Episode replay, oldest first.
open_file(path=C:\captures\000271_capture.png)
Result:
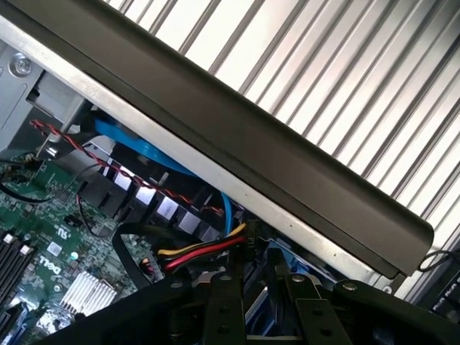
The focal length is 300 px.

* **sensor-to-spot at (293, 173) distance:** 154 mm
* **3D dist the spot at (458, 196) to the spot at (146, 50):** 348 mm
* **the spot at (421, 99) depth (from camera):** 316 mm
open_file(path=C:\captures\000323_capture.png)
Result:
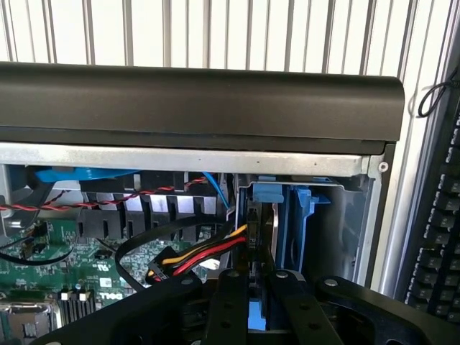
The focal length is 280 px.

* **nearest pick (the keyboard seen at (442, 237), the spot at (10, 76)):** the spot at (10, 76)
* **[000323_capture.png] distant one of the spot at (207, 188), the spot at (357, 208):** the spot at (207, 188)
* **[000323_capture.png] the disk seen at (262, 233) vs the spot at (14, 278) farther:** the spot at (14, 278)
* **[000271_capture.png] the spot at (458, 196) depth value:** 319 mm
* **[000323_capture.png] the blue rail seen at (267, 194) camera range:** 155 mm
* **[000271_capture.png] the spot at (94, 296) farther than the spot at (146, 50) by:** 157 mm
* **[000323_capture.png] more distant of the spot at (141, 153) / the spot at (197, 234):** the spot at (197, 234)
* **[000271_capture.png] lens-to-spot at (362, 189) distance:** 156 mm
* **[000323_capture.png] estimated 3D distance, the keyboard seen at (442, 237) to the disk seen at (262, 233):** 247 mm
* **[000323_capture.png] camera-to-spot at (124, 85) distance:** 132 mm
